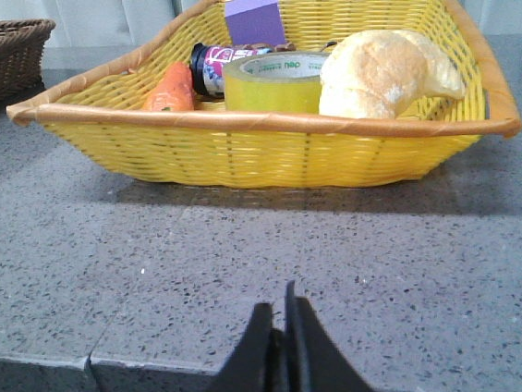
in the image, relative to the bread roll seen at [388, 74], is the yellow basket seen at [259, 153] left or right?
Left
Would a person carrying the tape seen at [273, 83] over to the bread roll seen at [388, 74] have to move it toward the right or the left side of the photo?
Right
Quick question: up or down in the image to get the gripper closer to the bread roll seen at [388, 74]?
Up
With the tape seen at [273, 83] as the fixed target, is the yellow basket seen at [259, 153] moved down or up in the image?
Up
